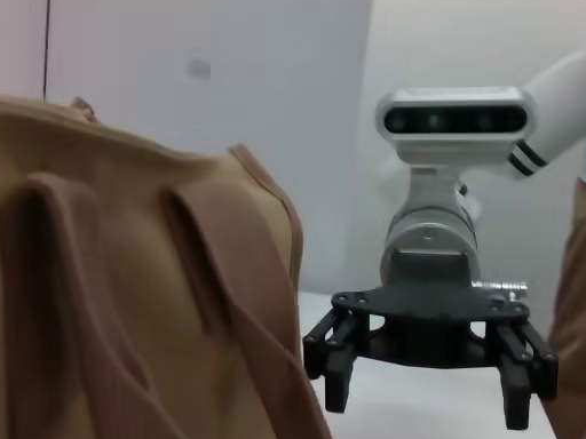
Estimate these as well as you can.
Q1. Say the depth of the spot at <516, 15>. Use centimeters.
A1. The spot at <516, 15> sits about 175.0 centimeters away.

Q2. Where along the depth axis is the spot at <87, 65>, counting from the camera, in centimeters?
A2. Maybe 84.4 centimeters.

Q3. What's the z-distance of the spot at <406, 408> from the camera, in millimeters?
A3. Its depth is about 555 millimeters.

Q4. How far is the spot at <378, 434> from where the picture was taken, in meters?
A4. The camera is 0.509 meters from the spot at <378, 434>.

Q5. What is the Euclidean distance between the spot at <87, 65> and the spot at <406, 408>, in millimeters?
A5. My estimate is 558 millimeters.

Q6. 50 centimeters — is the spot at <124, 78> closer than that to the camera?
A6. No

